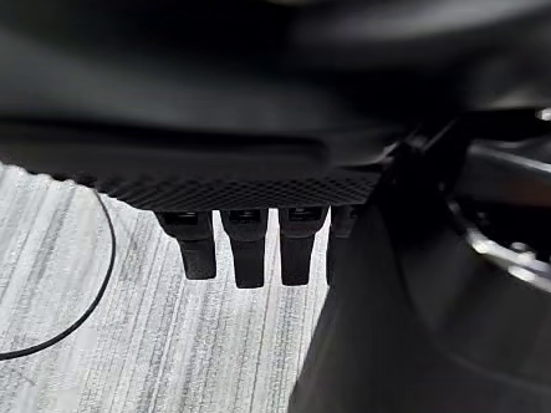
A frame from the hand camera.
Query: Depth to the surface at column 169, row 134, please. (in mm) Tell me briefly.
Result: The depth of the surface at column 169, row 134 is 63mm.
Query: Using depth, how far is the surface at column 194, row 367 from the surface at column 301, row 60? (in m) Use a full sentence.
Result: The 3D distance between the surface at column 194, row 367 and the surface at column 301, row 60 comes to 0.633m.
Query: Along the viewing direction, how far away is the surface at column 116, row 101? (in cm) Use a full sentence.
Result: The surface at column 116, row 101 lies at roughly 5.9cm from the camera.
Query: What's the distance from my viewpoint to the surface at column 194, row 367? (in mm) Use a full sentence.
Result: The distance between the lens and the surface at column 194, row 367 is 601mm.
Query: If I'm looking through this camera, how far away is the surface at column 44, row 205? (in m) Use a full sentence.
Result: The surface at column 44, row 205 has a depth from the camera of 0.703m.
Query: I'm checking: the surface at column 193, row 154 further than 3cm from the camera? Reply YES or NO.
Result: YES
